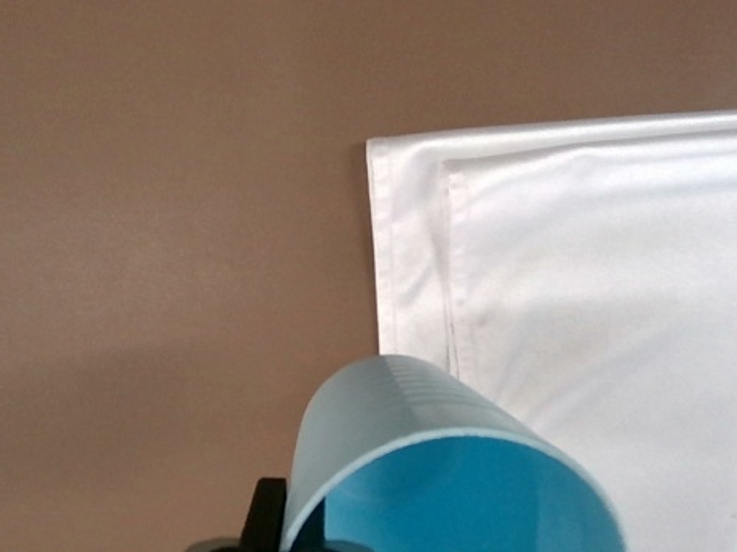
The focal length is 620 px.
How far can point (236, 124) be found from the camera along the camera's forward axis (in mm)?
360

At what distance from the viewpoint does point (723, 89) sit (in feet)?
1.25

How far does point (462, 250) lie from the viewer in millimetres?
366

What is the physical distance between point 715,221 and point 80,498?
0.41 m

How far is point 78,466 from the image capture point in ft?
1.17

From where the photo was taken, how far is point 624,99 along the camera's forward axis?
375 millimetres

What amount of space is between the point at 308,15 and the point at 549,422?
0.919 ft

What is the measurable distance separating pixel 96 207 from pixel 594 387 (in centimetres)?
31.5

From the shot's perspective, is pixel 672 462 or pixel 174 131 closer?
pixel 174 131

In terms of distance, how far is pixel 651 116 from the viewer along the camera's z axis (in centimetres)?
37.4

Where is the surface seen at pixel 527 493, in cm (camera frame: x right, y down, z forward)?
(4.4, 6.1, 17.3)

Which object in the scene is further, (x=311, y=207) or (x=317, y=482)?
(x=311, y=207)

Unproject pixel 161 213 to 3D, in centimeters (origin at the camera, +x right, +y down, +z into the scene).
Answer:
(-12.2, -3.6, 35.7)

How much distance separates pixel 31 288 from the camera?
13.87 inches

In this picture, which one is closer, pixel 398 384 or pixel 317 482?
pixel 317 482

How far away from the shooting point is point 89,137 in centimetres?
35.3

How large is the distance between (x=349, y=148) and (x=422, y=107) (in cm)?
4.9
